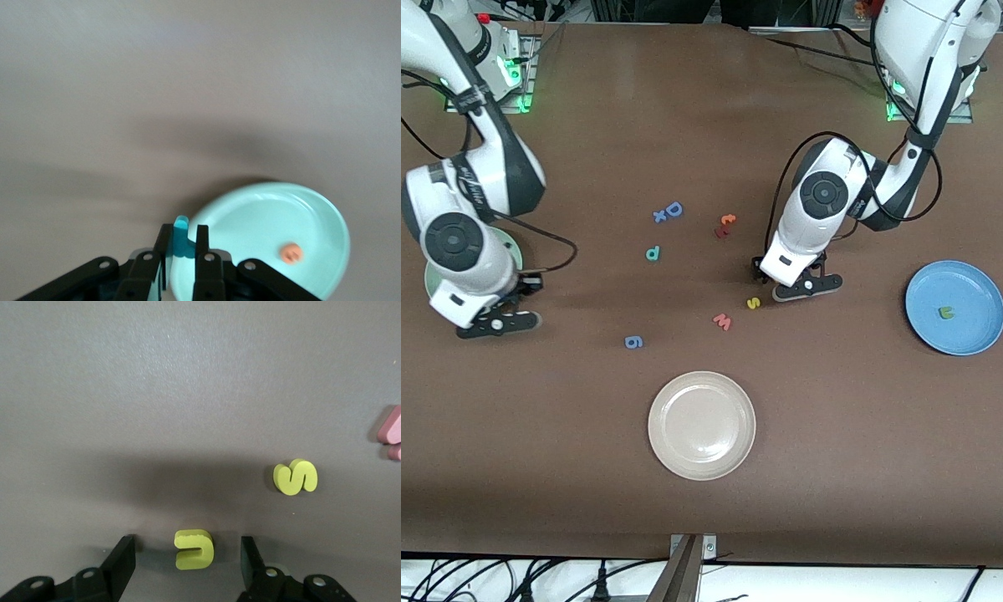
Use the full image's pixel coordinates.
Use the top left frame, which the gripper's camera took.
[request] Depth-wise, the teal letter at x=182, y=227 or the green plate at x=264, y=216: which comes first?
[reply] Checking the teal letter at x=182, y=227 against the green plate at x=264, y=216, the one with less depth is the teal letter.
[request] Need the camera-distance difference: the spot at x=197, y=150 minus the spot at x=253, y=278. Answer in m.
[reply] Measured from the camera, the spot at x=197, y=150 sits behind the spot at x=253, y=278 by 0.140 m.
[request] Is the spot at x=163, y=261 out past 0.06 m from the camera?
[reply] Yes.
